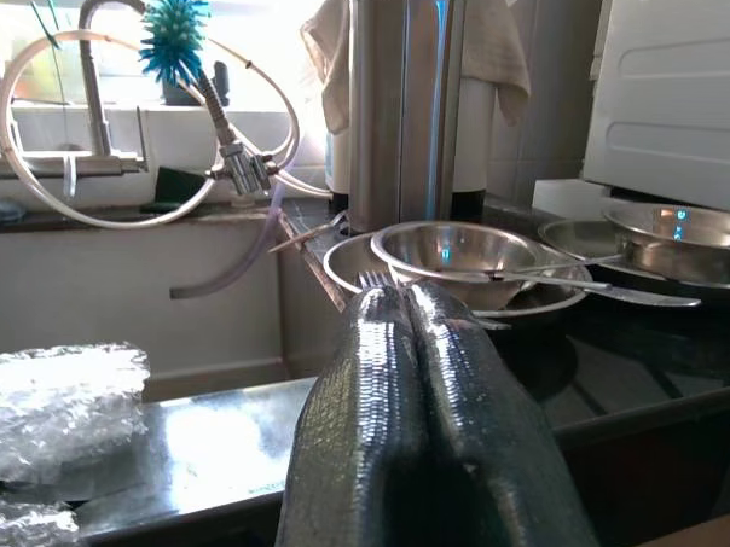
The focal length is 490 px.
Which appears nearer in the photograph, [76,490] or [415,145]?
[76,490]

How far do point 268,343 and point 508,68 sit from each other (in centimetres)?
48.3

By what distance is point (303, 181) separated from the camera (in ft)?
2.18

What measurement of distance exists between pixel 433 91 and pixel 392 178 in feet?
0.30

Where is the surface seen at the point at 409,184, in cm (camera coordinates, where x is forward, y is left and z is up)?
(49.2, -4.5, 9.1)

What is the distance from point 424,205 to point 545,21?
0.47 m

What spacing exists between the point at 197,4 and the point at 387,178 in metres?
0.25

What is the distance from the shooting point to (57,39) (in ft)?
1.76

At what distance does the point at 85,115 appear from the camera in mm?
596

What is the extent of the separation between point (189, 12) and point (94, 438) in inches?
16.13

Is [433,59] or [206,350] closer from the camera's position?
[433,59]

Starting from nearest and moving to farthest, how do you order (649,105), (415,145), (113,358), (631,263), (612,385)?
(113,358)
(612,385)
(631,263)
(415,145)
(649,105)

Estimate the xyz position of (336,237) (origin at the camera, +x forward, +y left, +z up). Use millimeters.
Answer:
(530, 31, 40)

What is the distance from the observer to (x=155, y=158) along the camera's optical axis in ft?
2.04

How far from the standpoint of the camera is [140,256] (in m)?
0.61

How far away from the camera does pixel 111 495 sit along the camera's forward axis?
0.18 metres

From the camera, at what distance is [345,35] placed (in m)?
0.53

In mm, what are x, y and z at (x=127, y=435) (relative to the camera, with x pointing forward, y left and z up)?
(212, 104, -71)

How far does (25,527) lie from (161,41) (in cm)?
41.8

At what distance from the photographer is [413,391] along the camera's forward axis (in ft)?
0.21

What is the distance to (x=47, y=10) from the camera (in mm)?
566

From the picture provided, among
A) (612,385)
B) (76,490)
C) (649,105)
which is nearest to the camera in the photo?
(76,490)

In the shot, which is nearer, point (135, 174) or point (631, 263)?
point (631, 263)
